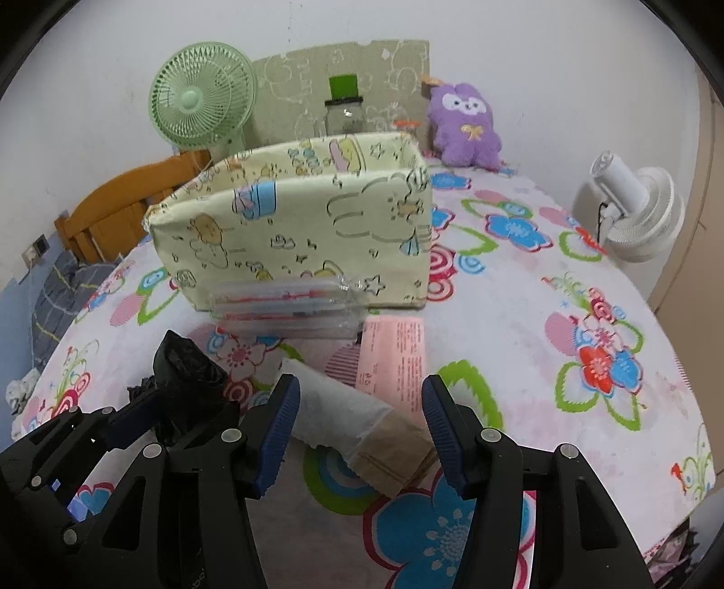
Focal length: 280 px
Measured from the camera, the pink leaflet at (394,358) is 6.1 inches away.
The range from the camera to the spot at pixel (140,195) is 23.7 inches.
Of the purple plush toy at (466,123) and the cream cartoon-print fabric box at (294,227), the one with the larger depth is the purple plush toy.
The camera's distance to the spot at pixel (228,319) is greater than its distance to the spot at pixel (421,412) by 1.8 inches.
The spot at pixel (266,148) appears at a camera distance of 9.7 inches.
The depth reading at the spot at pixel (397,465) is 4.1 inches.
